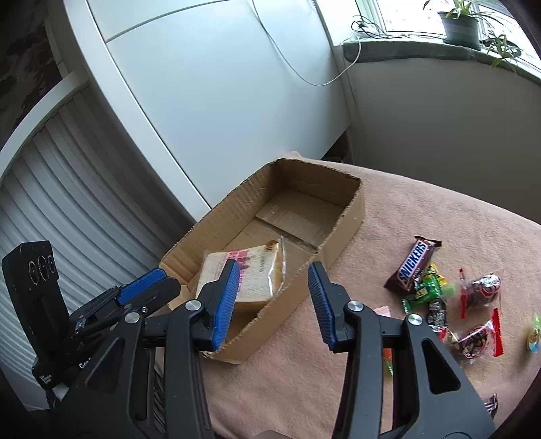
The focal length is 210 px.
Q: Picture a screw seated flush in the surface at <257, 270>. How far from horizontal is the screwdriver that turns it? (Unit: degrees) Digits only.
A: 86
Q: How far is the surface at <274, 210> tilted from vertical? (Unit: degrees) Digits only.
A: 88
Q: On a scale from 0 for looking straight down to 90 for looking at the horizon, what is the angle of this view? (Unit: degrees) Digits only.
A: 47
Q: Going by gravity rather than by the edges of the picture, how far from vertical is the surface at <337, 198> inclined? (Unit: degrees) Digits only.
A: 6
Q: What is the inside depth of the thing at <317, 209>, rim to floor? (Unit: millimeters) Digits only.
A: 61
